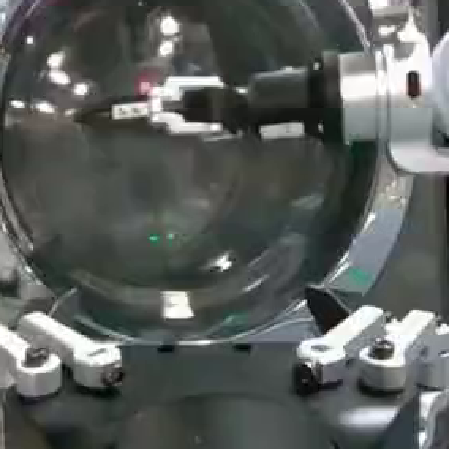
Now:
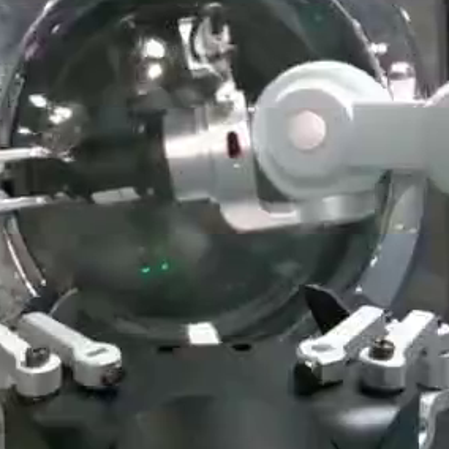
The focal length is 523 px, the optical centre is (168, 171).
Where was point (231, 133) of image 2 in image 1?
moved
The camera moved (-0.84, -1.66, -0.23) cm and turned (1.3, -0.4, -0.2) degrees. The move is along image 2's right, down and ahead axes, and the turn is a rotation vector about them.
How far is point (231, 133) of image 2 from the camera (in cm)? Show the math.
Match in image 1: it moved, so can't triangulate
Estimated depth ≈ 34.9 cm
